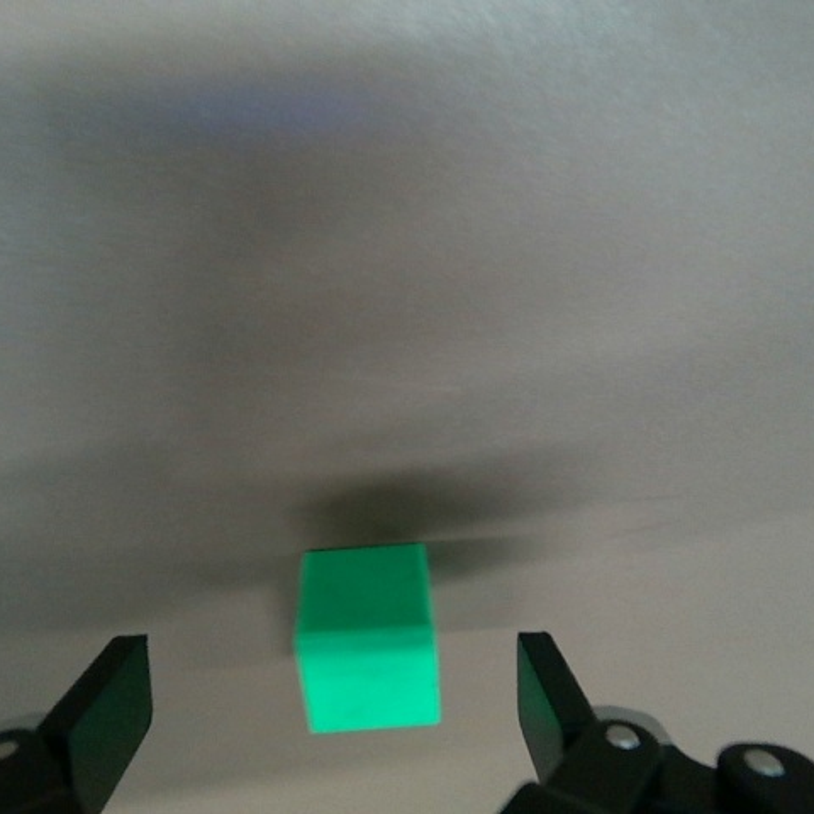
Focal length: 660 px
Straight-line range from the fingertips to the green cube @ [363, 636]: 0.008 m.
